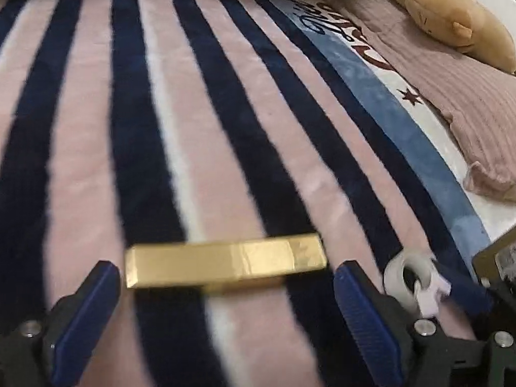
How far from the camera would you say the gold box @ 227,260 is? around 12.8 centimetres
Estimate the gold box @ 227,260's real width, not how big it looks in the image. around 2.0 centimetres
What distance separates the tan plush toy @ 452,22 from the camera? around 29.0 centimetres
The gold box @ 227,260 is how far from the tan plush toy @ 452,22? around 41.3 centimetres
